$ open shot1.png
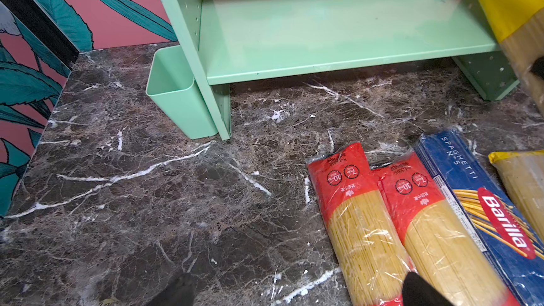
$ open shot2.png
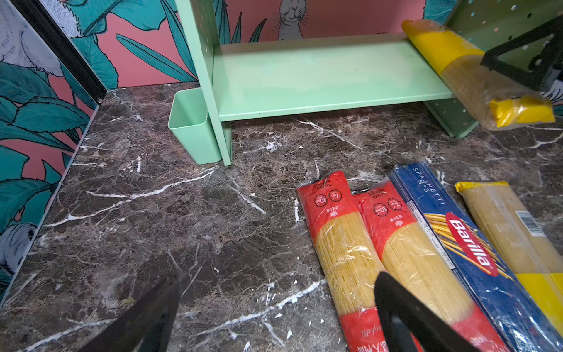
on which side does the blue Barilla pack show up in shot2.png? right
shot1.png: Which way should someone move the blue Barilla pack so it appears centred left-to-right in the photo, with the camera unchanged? left
